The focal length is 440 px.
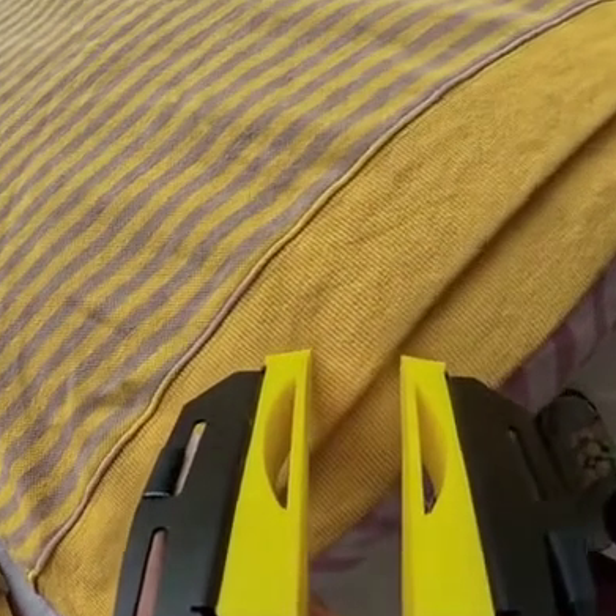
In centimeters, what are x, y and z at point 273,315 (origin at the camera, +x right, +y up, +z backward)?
(-1.4, -0.3, -18.4)

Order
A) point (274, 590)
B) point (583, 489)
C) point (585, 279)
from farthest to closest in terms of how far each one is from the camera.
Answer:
point (583, 489) → point (585, 279) → point (274, 590)

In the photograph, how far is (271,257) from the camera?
0.191 meters

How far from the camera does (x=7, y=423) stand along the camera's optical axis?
193mm

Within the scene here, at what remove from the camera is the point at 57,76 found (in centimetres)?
23.5

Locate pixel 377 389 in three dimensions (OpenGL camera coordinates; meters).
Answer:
(0.027, -0.031, -0.168)

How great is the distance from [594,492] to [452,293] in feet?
1.758

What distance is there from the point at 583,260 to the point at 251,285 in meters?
0.147

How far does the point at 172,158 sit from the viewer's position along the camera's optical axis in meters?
0.211

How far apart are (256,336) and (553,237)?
0.442 ft

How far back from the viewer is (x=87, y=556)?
173mm

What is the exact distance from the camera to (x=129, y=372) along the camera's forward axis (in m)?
0.189

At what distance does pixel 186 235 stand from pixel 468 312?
0.129 m

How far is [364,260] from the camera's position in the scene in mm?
183

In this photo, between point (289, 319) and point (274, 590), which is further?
point (289, 319)

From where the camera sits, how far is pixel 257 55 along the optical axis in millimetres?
218

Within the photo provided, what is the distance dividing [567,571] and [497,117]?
0.627 ft

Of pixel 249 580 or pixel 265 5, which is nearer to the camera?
pixel 249 580

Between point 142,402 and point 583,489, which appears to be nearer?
point 142,402

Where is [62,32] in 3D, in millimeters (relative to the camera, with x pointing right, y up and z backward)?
(-167, 189, -245)

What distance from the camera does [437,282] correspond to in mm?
175

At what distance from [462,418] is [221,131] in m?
0.179

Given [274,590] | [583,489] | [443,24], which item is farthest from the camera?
[583,489]
